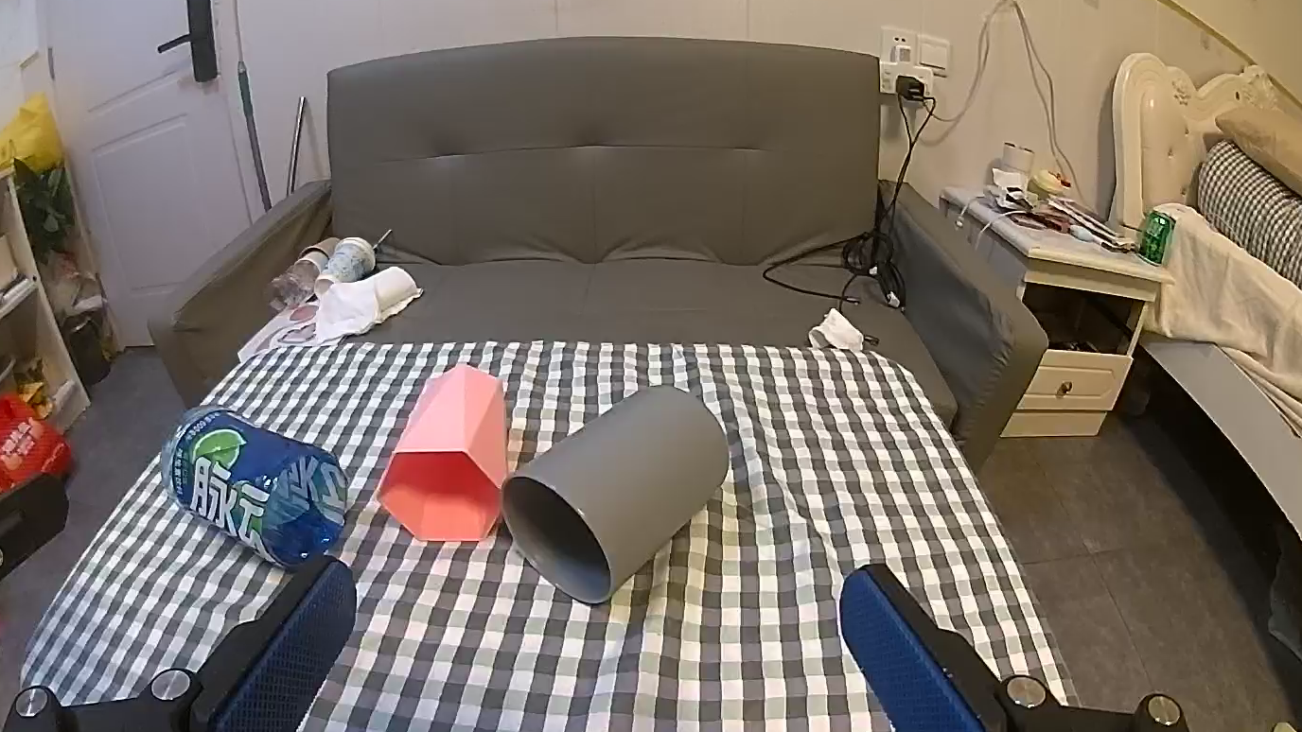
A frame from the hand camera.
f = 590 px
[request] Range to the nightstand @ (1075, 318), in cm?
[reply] 107.0 centimeters.
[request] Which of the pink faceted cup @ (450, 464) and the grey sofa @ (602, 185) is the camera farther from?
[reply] The grey sofa.
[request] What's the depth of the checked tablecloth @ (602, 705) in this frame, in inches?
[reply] 8.6 inches.
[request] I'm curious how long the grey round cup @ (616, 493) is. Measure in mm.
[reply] 118 millimeters.
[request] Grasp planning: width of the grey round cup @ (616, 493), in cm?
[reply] 6.5 centimeters.
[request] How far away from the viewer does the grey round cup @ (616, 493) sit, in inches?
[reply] 9.6 inches.
